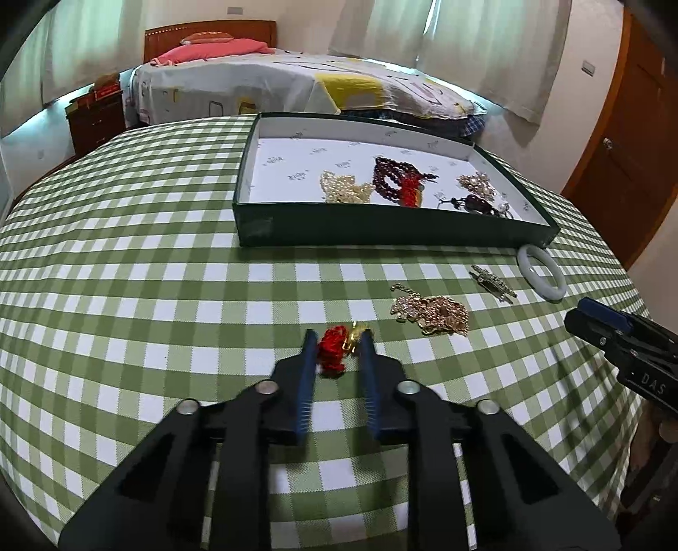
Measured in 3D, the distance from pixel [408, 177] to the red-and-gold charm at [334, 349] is 172 millimeters.
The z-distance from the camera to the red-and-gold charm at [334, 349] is 117 millimeters.
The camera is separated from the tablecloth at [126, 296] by 121 millimeters.
